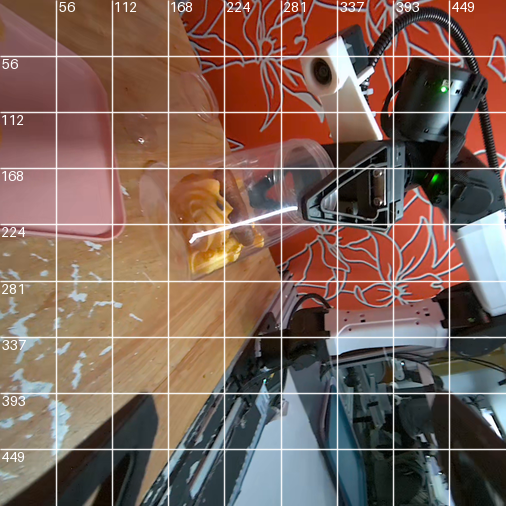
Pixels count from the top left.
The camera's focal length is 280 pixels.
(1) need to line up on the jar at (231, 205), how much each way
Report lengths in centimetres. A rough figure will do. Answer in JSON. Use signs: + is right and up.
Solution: {"right_cm": -4, "up_cm": 3}
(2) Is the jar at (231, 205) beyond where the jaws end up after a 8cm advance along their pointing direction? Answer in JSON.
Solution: {"estimate": true}
